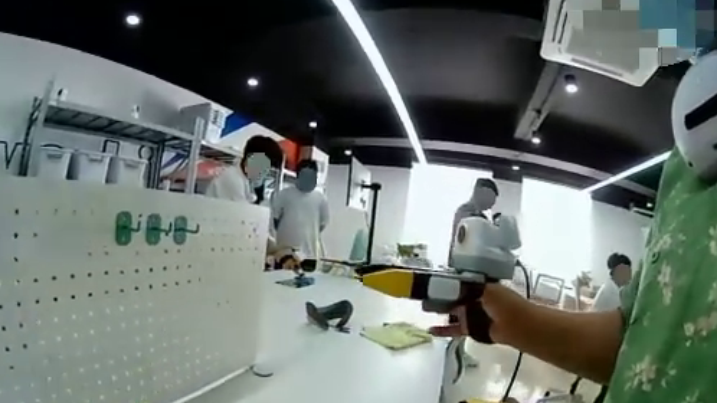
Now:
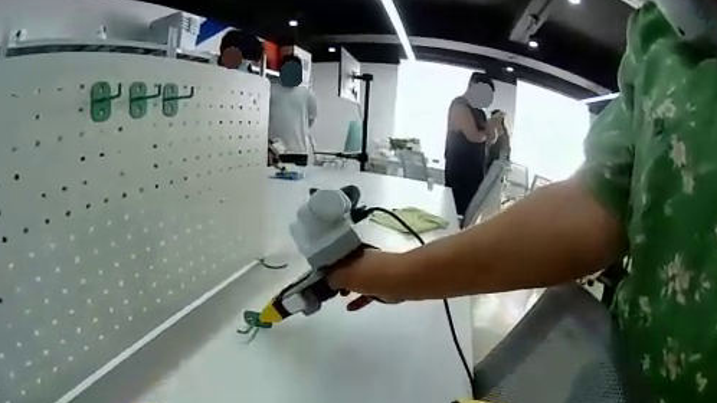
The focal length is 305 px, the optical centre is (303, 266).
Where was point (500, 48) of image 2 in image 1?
[505, 147]
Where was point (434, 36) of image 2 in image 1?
[443, 139]
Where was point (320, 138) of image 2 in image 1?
[329, 245]
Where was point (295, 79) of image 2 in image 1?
[310, 184]
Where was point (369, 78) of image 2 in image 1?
[377, 187]
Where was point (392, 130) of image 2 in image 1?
[400, 235]
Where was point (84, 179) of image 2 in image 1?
[106, 289]
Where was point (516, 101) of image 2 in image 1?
[521, 200]
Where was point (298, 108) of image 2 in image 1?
[311, 214]
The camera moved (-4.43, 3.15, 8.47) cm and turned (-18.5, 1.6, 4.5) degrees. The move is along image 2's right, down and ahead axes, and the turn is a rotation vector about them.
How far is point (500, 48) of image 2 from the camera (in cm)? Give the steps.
In image 1: (505, 147)
Lens distortion: too large to triangulate
Depth by eye ≈ 305.8 cm
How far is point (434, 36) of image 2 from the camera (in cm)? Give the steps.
In image 1: (443, 139)
Lens distortion: too large to triangulate
Depth by eye ≈ 349.4 cm
